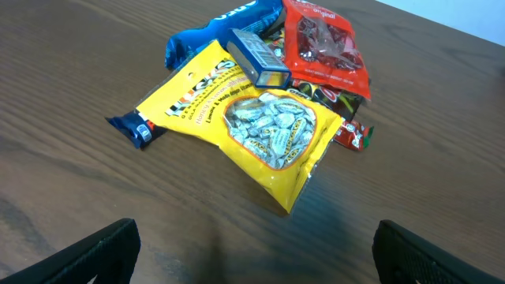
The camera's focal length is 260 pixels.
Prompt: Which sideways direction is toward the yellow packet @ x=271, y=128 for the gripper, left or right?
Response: right

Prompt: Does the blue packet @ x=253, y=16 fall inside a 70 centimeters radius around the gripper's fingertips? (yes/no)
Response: yes

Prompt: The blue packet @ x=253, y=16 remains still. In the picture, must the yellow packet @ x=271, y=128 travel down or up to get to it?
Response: up

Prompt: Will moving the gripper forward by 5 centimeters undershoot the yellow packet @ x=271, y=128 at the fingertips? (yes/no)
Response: yes

